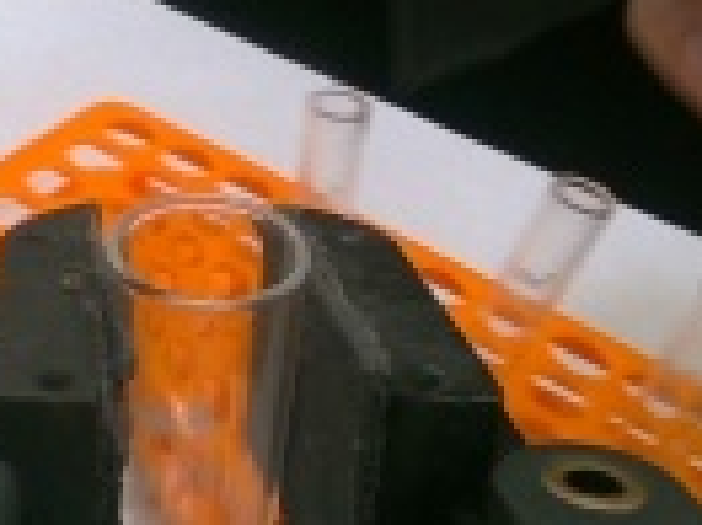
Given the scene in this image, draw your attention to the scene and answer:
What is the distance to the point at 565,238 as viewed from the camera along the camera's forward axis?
0.29 metres

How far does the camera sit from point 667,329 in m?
0.47

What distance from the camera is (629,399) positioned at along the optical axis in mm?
351

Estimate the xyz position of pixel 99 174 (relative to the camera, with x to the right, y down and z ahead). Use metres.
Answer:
(-0.080, -0.028, 0.365)

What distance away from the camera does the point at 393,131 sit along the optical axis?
53.4 centimetres

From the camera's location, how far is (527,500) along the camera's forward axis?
76mm

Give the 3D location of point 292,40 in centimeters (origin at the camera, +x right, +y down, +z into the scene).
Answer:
(-6.7, -23.8, 127.3)

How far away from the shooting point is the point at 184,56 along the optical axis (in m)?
0.55

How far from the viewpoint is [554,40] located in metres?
1.15

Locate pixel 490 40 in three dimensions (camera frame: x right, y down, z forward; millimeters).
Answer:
(20, -34, 191)

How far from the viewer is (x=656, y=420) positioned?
1.119 ft

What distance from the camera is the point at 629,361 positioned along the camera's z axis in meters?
0.37

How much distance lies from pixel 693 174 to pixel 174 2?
1.884 feet

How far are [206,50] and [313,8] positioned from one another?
0.71 metres
